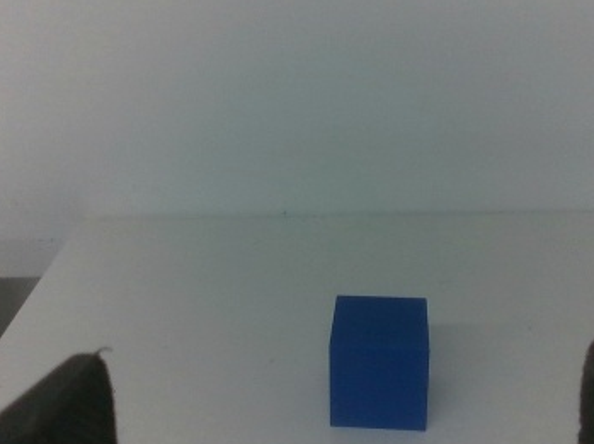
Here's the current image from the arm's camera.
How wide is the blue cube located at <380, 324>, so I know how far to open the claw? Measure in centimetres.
4.8 cm

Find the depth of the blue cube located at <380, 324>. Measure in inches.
15.7 in

